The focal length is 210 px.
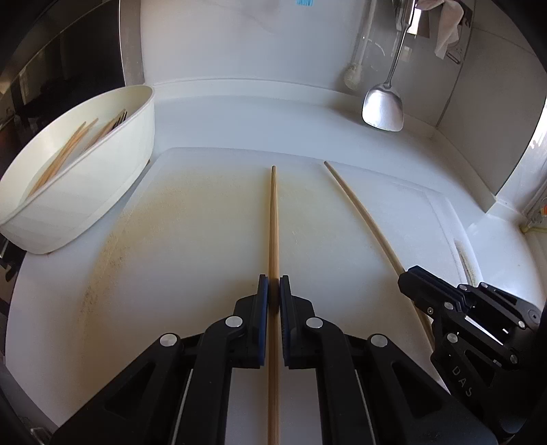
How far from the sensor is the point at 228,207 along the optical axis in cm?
17.1

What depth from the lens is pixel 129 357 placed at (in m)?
0.09

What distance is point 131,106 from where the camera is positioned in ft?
0.78

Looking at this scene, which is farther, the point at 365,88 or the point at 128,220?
the point at 365,88

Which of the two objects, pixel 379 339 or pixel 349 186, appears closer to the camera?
pixel 379 339

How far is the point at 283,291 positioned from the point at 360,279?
7.2cm

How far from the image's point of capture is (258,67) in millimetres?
339

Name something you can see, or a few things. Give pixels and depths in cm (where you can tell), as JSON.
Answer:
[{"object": "metal spatula", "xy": [383, 106], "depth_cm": 31.2}, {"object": "white brush", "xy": [354, 75], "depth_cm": 32.6}, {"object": "white cutting board", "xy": [171, 240], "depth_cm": 14.6}, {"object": "white oval bin", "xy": [85, 192]}]

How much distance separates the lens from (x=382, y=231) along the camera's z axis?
0.17 meters

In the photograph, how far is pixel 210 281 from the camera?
13.1cm

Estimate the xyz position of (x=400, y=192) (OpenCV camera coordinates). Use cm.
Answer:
(15.2, -4.4, 21.5)

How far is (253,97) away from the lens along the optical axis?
0.38m

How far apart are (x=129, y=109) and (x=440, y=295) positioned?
1.435 ft

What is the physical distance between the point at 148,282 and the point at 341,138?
31.2cm

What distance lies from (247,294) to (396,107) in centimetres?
42.3

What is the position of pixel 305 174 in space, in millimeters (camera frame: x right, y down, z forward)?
(33, -56, 209)

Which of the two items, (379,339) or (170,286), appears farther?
(170,286)

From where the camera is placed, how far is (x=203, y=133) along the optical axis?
0.851 feet
